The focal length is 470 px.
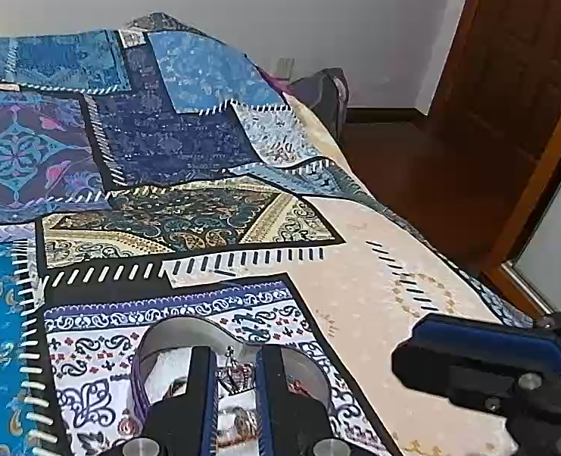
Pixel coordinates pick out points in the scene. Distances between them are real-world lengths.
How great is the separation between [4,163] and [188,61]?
0.358 meters

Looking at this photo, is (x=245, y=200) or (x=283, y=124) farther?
(x=283, y=124)

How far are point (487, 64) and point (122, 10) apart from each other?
1.506 metres

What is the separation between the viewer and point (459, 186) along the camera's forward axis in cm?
192.7

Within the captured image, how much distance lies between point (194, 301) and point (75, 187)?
9.11 inches

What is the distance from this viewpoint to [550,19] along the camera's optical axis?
1503mm

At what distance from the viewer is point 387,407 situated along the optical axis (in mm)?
264

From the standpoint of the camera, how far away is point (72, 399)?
0.702 feet

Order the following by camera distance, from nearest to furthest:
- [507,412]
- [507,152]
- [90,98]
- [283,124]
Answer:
[507,412] < [90,98] < [283,124] < [507,152]

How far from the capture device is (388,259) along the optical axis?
39.1 cm

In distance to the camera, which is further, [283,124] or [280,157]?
[283,124]

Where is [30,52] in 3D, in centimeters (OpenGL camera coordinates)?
(-40.2, 29.2, -64.5)

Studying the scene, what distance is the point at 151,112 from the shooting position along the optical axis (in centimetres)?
62.9

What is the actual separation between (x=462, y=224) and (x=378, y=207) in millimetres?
1261

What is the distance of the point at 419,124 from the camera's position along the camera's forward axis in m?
2.255

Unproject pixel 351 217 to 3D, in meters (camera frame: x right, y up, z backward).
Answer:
(0.068, 0.010, -0.440)

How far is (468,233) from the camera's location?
1624 mm

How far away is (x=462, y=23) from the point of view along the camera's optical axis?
1895mm

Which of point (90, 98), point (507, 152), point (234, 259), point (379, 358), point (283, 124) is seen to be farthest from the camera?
point (507, 152)

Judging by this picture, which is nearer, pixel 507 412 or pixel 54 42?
pixel 507 412

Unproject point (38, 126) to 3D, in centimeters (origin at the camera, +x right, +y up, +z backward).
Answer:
(-28.5, 12.4, -49.2)

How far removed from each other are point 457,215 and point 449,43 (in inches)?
34.55

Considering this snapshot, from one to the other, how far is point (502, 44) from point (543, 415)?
2045 millimetres
